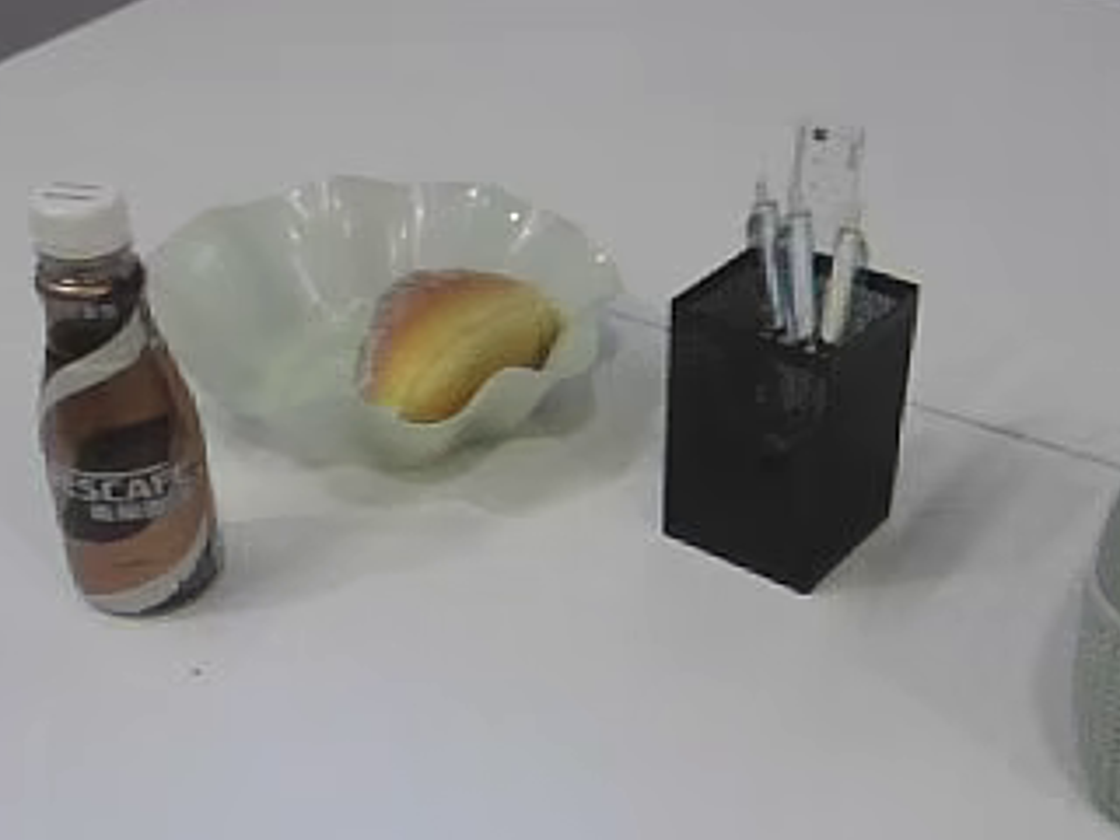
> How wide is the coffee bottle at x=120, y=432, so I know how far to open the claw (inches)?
2.0 inches
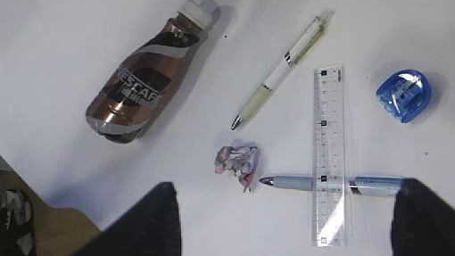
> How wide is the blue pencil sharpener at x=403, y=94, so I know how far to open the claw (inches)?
1.6 inches
